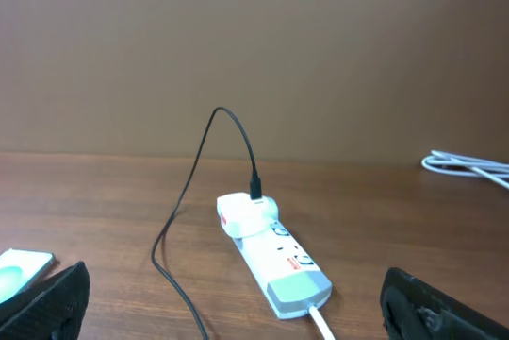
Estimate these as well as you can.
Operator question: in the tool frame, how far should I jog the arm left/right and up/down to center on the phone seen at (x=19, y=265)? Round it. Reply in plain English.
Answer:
To line the gripper up with the phone seen at (x=19, y=265) in its own frame, it should move 10 in left and 7 in down.
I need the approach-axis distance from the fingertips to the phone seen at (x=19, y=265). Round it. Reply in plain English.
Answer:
Along the gripper's pointing direction, the phone seen at (x=19, y=265) lies ahead of the fingertips by 8 in.
